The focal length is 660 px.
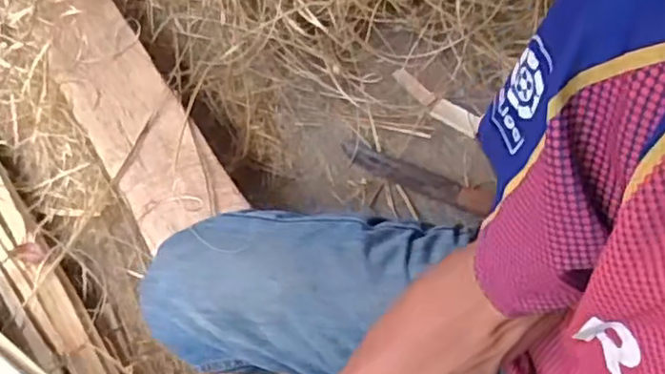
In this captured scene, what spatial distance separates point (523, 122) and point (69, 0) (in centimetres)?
78.6

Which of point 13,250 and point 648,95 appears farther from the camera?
point 13,250

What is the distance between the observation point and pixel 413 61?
3.241ft

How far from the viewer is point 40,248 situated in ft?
2.703

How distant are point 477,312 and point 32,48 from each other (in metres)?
0.793

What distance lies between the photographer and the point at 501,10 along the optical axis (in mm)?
960

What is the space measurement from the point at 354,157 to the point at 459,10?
265 millimetres

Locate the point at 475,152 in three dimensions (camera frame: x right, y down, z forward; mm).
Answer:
(203, -49, 935)

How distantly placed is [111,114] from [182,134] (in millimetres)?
105

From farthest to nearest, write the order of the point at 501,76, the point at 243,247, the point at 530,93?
the point at 501,76 → the point at 243,247 → the point at 530,93

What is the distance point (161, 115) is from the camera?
0.855 m

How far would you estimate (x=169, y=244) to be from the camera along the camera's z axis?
2.093ft

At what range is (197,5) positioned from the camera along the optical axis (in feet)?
3.303

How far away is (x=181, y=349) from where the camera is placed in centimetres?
62.6

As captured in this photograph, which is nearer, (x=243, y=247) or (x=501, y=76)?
(x=243, y=247)

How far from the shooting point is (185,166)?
0.820 meters

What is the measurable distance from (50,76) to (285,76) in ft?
1.086

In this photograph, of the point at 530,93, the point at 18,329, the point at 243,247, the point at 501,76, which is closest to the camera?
the point at 530,93

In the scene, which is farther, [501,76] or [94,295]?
[501,76]

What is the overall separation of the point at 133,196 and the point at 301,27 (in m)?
0.341

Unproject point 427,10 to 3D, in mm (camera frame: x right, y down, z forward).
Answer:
(139, -257, 967)

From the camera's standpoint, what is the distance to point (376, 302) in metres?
0.564

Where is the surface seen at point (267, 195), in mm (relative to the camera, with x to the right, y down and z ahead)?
(-89, 11, 904)
